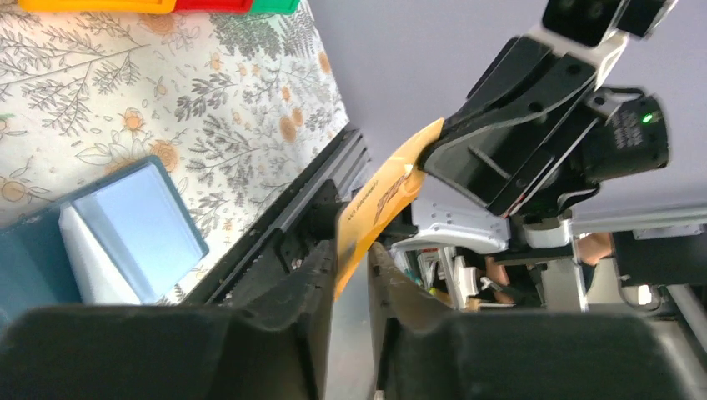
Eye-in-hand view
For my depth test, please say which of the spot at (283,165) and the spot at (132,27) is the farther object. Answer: spot at (283,165)
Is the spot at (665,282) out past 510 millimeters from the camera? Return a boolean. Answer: True
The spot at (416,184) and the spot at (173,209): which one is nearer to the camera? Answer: spot at (416,184)
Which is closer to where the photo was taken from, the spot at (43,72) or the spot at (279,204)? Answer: spot at (43,72)
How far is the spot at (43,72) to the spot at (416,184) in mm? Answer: 267
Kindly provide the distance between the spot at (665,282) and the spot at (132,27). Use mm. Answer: 1064
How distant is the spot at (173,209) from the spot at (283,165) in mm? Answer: 202
